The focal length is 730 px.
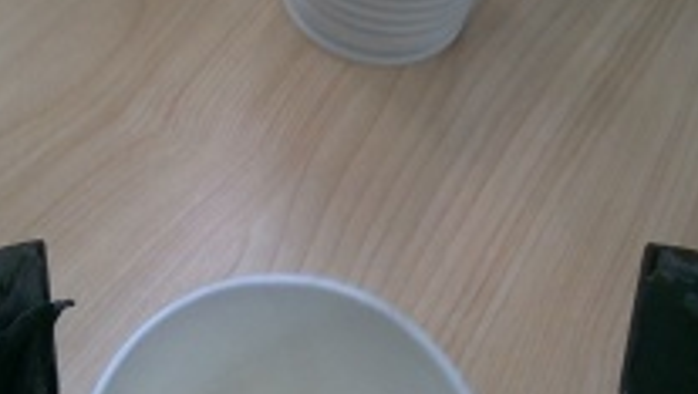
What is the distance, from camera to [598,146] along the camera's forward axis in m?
0.275

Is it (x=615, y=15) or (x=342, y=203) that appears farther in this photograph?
(x=615, y=15)

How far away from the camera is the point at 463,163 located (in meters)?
0.261

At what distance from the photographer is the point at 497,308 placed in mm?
232

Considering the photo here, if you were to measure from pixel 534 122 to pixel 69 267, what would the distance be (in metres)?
0.170

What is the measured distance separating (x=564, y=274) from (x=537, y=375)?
0.123ft

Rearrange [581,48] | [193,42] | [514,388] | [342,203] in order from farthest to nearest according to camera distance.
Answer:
[581,48] → [193,42] → [342,203] → [514,388]

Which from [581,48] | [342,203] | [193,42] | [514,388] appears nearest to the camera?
[514,388]

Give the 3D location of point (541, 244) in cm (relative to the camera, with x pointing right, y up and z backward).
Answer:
(6.2, -1.6, -24.8)

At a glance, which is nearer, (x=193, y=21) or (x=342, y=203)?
(x=342, y=203)

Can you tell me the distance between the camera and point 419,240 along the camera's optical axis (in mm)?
240

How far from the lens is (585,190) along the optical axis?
0.263 meters

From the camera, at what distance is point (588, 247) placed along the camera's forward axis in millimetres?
250

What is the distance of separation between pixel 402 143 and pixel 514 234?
1.93 inches

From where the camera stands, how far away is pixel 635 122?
0.285 meters

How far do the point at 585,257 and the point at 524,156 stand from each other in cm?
4.2

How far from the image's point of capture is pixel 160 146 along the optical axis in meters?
0.244

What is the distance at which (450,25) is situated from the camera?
10.92 inches

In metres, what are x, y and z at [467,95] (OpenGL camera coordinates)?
(0.042, 0.036, -0.278)

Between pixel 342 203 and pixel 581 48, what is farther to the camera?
pixel 581 48

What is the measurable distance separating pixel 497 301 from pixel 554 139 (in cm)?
7.1

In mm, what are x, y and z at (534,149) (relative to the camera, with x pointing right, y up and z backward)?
(64, 16, -270)
